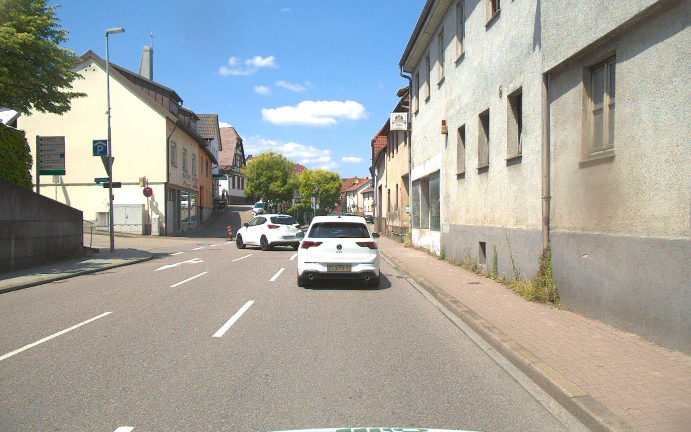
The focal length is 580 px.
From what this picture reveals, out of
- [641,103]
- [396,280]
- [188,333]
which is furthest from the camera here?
[396,280]

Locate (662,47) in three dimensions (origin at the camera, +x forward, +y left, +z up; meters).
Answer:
(6.02, -3.22, 1.63)

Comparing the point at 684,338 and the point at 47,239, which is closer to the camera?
the point at 684,338

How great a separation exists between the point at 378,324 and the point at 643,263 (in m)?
3.35

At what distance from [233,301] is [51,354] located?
13.0 feet

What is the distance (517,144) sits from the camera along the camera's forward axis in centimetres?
1126

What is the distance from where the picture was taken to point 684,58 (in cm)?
564

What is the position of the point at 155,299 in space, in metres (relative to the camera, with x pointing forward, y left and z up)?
(10.02, 3.37, -1.43)

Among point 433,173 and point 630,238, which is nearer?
point 630,238

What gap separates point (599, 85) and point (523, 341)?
3.47 meters

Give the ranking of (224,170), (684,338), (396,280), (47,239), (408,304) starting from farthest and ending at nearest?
(224,170), (47,239), (396,280), (408,304), (684,338)

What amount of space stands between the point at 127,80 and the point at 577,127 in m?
33.1

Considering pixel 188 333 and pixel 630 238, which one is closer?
pixel 630 238

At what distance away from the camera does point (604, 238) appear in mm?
7154

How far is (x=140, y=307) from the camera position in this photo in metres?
9.09

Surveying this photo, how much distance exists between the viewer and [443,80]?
57.7ft

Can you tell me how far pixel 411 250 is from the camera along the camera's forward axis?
21447 mm

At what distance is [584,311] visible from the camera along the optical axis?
7722 mm

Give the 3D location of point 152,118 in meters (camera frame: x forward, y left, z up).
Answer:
(35.75, 12.21, 5.48)

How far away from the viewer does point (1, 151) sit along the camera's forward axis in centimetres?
1880

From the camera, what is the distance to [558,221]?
8.56 m

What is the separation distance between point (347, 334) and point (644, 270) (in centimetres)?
346

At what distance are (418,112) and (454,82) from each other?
651 cm
